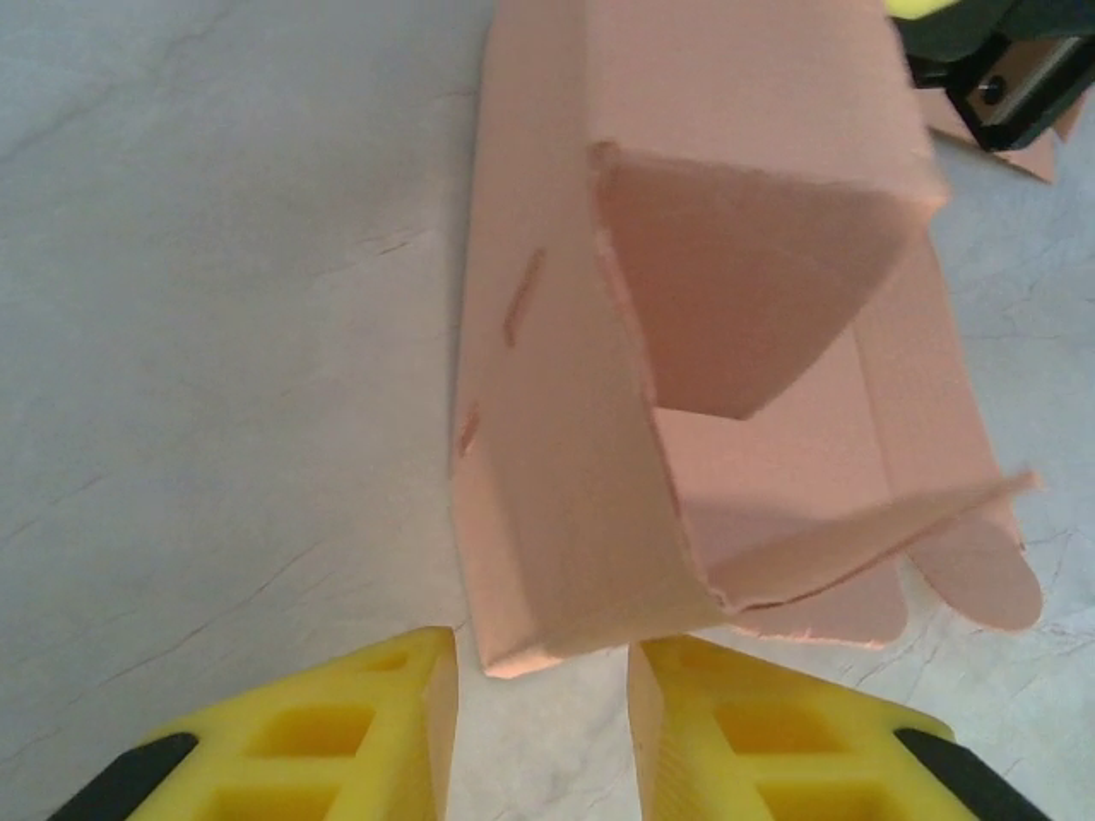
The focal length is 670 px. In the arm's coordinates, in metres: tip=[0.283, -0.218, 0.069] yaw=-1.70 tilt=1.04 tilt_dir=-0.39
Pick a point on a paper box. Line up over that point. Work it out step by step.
Paper box: pixel (705, 440)
Where the gripper would land: (543, 666)
Gap right in the image ≈ 0.068 m
Gap up in the image ≈ 0.071 m
Image right, in the arm's axes = (cos(yaw), sin(yaw)) = (cos(-1.70), sin(-1.70)) = (-0.129, -0.992)
Image up, in the arm's axes = (-sin(yaw), cos(yaw)) = (0.992, -0.129)
Move = gap right × image right + gap up × image up = 0.068 × (-0.129, -0.992) + 0.071 × (0.992, -0.129) = (0.062, -0.077) m
Goal = tip + move = (0.283, -0.218) + (0.062, -0.077) = (0.345, -0.295) m
Length of the move = √(0.062² + (-0.077)²) = 0.099 m
Lined up before the move (within 0.02 m)? 0.099 ≥ 0.02, so no
